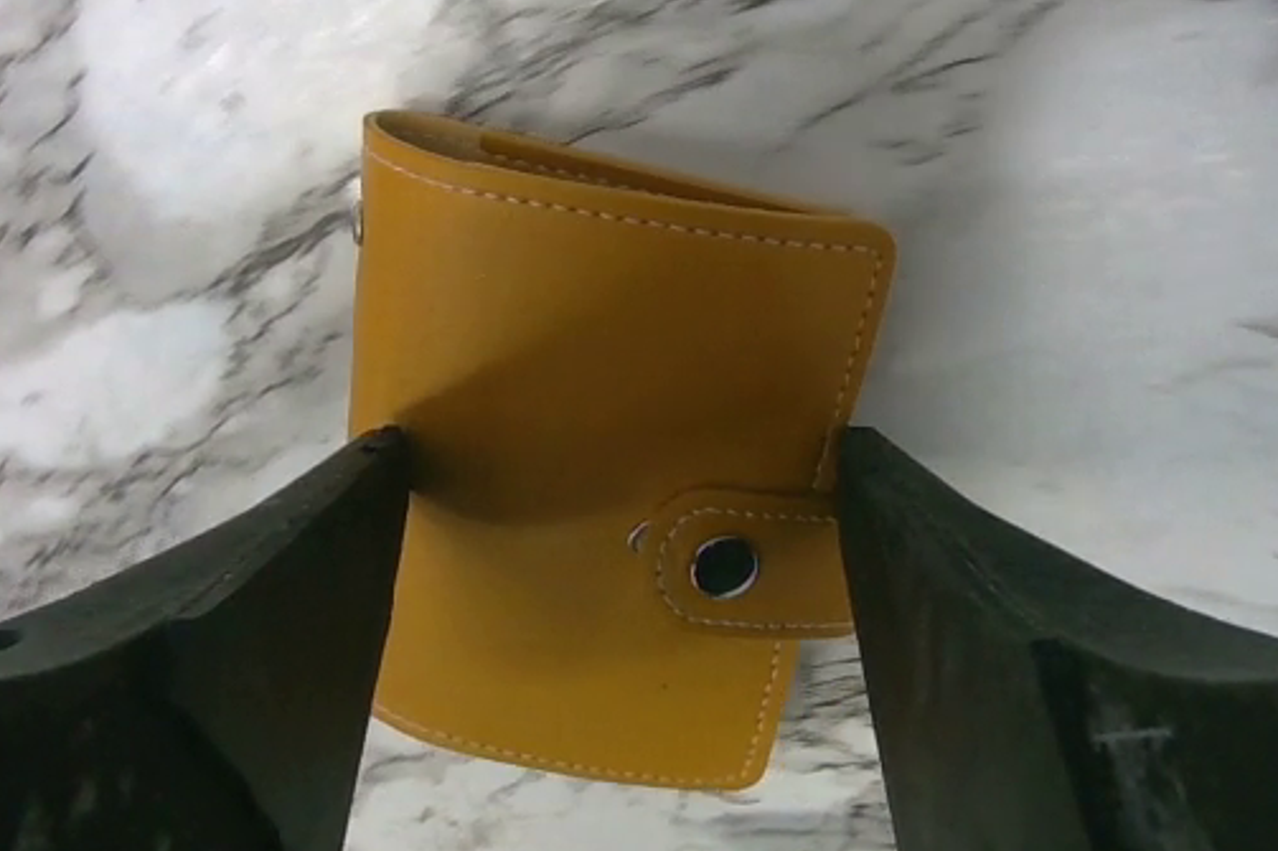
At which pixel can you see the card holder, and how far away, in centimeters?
(608, 341), 13.3 centimetres
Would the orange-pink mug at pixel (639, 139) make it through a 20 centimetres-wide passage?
orange-pink mug not visible
